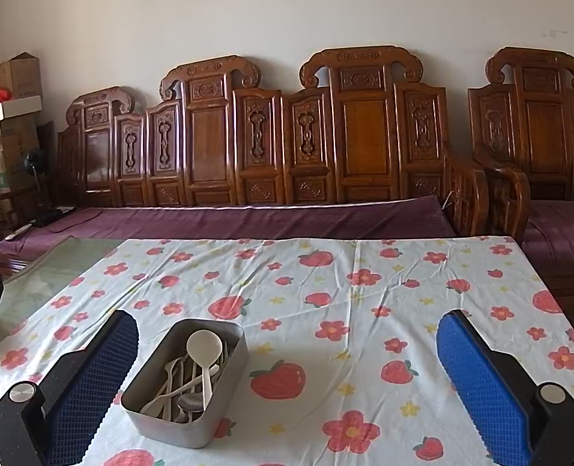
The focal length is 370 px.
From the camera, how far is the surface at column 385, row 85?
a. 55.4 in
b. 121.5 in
a
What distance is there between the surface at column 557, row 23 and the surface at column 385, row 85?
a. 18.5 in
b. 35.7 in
b
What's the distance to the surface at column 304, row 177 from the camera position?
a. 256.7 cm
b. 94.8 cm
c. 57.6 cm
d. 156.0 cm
d
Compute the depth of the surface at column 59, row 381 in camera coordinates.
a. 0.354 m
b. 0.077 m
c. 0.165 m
b
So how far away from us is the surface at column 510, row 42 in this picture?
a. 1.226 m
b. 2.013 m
a
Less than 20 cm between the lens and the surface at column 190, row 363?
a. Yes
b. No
b
